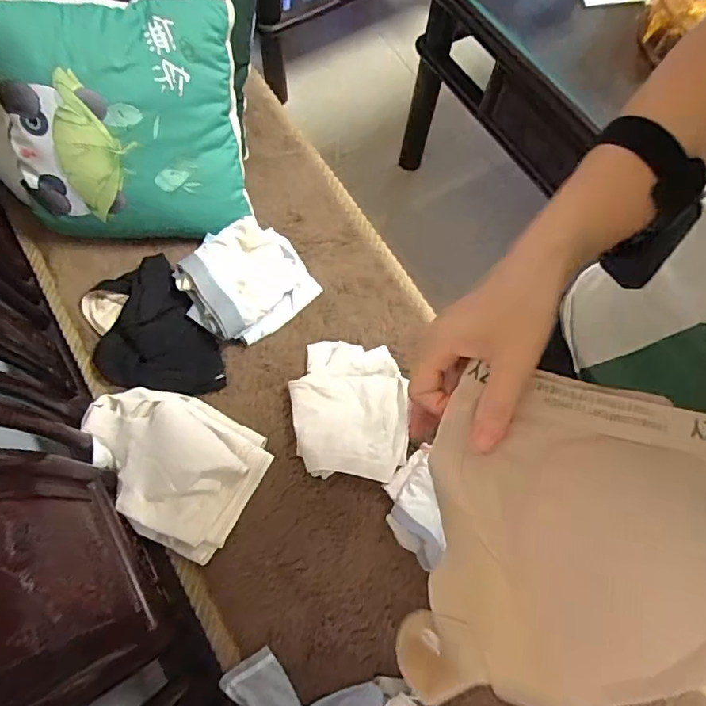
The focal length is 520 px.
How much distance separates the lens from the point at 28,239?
83.0cm

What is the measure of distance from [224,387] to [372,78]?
3.960 ft

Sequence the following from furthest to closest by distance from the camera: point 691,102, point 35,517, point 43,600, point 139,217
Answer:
point 139,217, point 35,517, point 43,600, point 691,102

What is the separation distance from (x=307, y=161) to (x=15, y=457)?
64.8 cm

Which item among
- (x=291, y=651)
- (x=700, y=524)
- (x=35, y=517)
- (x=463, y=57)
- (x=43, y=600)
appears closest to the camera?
(x=700, y=524)

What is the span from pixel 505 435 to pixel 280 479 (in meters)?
0.438

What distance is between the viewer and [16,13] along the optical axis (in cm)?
63.8

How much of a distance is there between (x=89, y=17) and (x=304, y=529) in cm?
73.0

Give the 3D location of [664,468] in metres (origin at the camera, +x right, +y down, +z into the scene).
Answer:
(0.180, 0.067, 0.315)

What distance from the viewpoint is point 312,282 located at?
79.8 centimetres

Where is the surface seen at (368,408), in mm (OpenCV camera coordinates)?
(21, 78, 734)

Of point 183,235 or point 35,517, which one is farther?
point 183,235

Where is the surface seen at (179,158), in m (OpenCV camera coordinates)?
(-0.250, -0.279, 0.732)

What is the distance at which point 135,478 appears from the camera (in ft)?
2.181

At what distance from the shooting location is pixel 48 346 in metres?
0.744

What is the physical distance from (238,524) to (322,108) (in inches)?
47.83

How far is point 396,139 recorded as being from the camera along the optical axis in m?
1.499

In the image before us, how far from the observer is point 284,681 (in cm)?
62.5

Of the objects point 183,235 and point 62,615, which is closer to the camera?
point 62,615

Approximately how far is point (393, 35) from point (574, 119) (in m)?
1.045

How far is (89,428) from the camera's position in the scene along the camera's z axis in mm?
702

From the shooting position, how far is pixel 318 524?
0.702 m

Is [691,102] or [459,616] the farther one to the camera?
[691,102]
